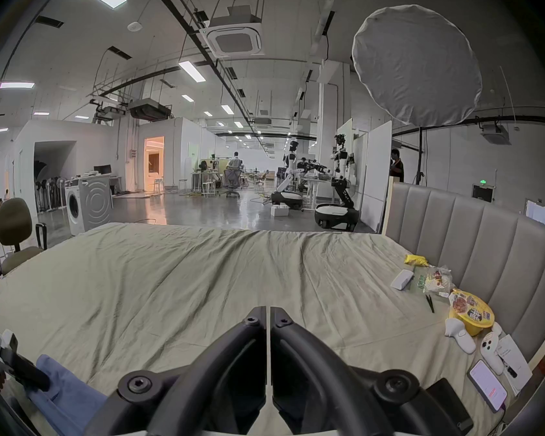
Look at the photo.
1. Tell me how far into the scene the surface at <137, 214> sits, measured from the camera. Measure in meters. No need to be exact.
Close to 3.38 meters.
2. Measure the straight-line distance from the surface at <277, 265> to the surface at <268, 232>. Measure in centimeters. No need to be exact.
Best guess: 37 centimeters.
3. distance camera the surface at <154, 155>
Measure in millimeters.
Somewhere near 6410 millimeters.
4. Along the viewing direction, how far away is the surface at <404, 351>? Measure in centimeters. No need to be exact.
Depth: 26 centimeters.
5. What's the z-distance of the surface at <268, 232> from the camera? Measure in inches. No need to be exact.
Somewhere near 40 inches.
